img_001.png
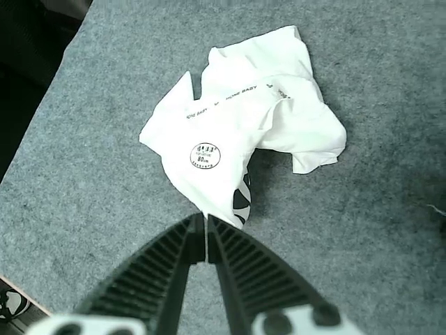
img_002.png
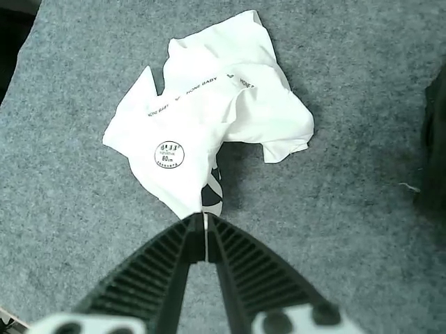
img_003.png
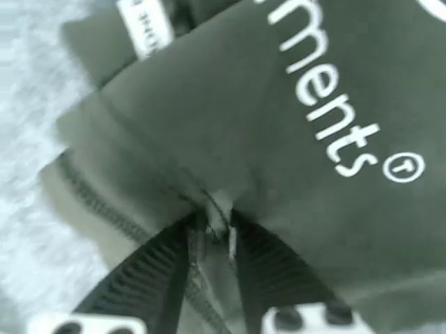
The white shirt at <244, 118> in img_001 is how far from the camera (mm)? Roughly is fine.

257 mm

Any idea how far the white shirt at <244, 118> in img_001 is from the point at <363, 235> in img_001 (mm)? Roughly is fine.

150 mm

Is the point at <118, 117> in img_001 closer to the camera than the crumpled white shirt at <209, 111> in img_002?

no

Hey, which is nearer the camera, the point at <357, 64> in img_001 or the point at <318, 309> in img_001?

the point at <318, 309> in img_001

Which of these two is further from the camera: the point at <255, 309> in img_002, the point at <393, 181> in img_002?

the point at <393, 181> in img_002

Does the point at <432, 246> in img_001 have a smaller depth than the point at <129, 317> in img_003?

no

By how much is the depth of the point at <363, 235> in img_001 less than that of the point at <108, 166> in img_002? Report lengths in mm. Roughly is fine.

56 mm

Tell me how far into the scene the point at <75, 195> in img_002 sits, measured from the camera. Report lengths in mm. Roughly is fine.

343 mm

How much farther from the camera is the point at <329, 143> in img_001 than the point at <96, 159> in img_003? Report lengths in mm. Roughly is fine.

157 mm

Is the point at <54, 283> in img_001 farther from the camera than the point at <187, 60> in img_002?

yes

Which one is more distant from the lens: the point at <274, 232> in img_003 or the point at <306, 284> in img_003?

the point at <274, 232> in img_003

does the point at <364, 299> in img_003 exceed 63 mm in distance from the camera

yes

